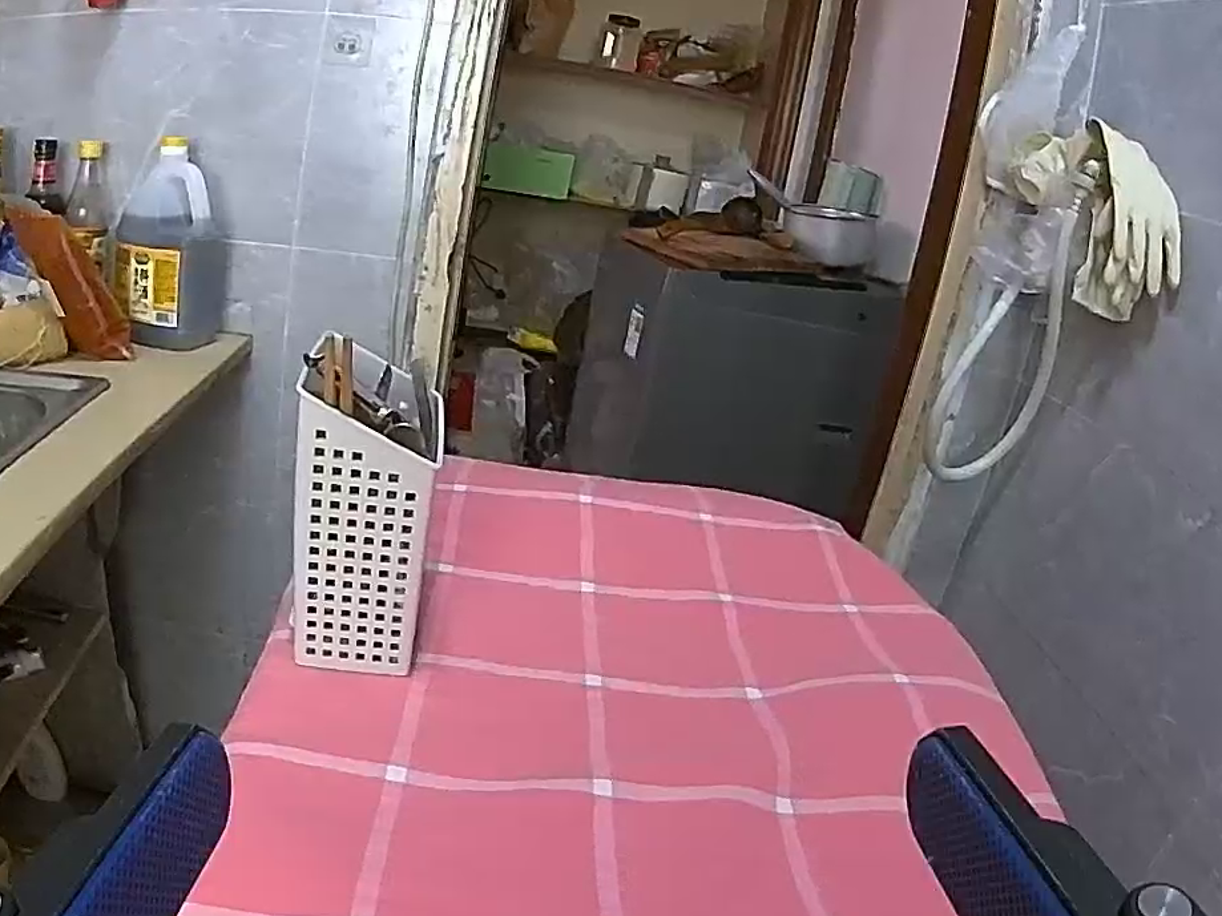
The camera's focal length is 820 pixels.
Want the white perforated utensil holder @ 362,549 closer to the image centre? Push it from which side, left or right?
Left
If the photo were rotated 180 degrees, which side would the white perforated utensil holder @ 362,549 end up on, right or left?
Right
